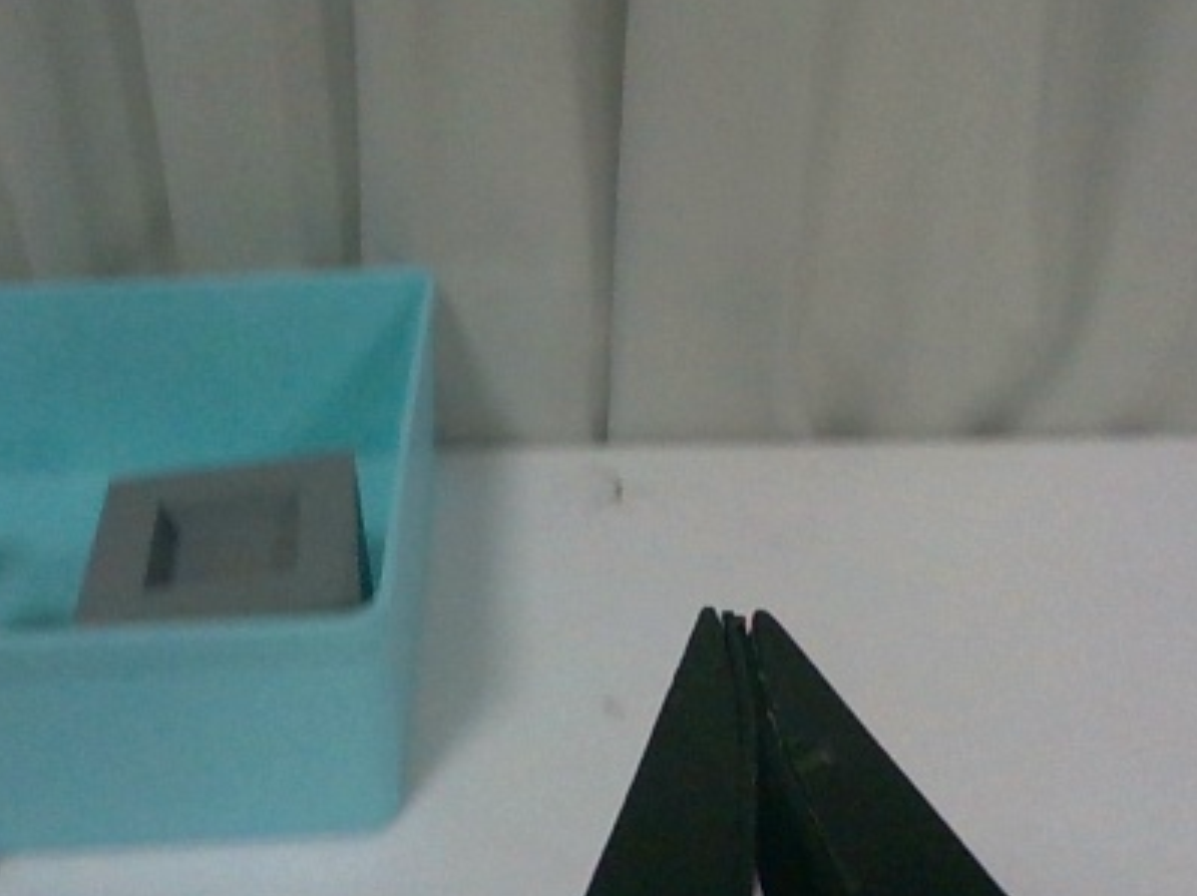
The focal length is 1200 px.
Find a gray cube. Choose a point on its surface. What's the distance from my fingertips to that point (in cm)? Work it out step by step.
Where the fingertips would meet: at (685, 635), depth ≈ 10.0 cm
Gray cube: at (251, 539), depth ≈ 42.7 cm
Ahead = object depth − fingertip depth = 42.7 − 10.0 = 32.7 cm
Right of the fingertips ≈ -12.9 cm
Down from the fingertips ≈ 3.9 cm
Straight-line distance = √(ahead² + right² + down²) = √(32.7² + (-12.9)² + 3.9²) = 35.4 cm
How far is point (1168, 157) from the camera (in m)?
0.516
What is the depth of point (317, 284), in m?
0.539
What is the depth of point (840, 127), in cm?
51.4
